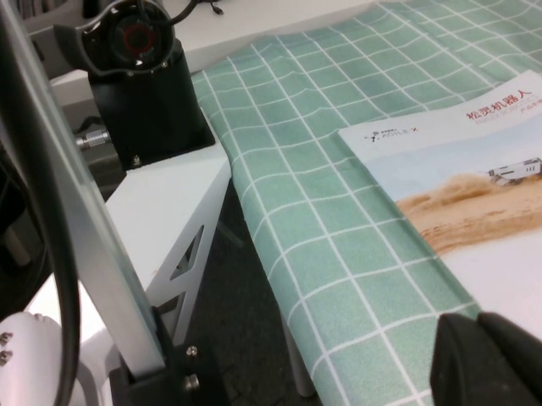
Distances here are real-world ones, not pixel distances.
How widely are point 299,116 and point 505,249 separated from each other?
275mm

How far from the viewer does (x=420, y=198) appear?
1.422 ft

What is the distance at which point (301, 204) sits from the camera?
0.460 meters

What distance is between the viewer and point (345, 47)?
2.213 feet

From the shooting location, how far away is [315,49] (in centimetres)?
68.3

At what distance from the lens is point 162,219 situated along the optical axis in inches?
18.21

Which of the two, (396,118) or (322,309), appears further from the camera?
(396,118)

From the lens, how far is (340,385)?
32.6 cm

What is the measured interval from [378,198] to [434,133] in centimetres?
11.2

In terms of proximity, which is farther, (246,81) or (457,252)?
(246,81)

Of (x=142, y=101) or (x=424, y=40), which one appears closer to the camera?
(x=142, y=101)

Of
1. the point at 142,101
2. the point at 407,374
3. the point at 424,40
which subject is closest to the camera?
the point at 407,374

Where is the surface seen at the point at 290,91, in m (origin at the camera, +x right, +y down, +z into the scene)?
(0.032, -0.141, 0.614)

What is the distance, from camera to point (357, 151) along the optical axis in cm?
50.4

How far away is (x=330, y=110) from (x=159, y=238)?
24.9 centimetres

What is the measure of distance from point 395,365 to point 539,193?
198mm

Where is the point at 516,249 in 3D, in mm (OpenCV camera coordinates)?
(184, 29, 376)

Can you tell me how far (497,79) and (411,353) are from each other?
1.202 feet

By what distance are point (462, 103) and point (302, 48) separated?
0.796ft

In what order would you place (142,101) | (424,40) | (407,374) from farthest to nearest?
(424,40), (142,101), (407,374)

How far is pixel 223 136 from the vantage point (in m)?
0.567

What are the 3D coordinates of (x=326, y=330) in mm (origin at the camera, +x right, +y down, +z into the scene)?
(43, 84, 356)

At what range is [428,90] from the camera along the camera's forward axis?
1.874ft
